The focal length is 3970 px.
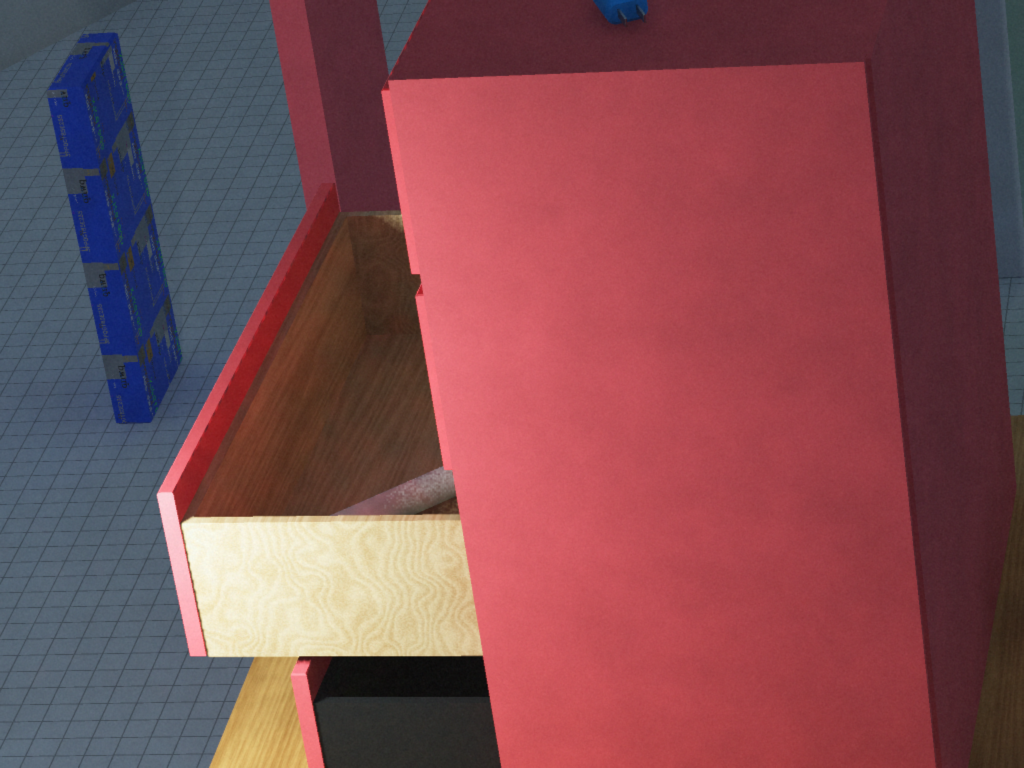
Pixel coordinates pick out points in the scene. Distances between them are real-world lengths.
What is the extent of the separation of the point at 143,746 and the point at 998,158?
4.858 ft

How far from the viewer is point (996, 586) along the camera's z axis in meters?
3.104

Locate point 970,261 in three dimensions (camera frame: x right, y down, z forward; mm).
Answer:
(345, -92, 2986)

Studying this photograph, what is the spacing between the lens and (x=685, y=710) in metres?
2.791

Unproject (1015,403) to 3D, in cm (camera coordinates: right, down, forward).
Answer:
(66.0, 2.6, 519.9)

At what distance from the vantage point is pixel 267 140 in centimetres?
623.6

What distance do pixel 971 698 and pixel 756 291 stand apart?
478mm

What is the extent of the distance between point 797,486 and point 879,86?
294mm

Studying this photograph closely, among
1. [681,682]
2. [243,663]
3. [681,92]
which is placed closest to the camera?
[681,92]

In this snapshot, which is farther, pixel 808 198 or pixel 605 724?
pixel 605 724

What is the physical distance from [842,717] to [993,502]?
386 mm

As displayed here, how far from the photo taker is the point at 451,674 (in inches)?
121.71

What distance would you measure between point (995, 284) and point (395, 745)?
63.1 centimetres

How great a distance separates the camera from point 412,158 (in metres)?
2.613

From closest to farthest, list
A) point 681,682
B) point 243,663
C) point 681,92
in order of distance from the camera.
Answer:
point 681,92 → point 681,682 → point 243,663

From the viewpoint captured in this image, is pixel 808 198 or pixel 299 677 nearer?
pixel 808 198

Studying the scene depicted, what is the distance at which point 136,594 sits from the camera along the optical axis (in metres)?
5.077

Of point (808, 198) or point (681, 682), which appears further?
point (681, 682)

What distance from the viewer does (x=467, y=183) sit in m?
2.614

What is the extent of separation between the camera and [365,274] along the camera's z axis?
3.246 meters

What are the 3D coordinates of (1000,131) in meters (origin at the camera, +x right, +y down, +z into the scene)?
(0.664, -0.343, 5.391)

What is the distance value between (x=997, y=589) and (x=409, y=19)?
3.594 metres

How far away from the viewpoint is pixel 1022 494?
3.241 meters
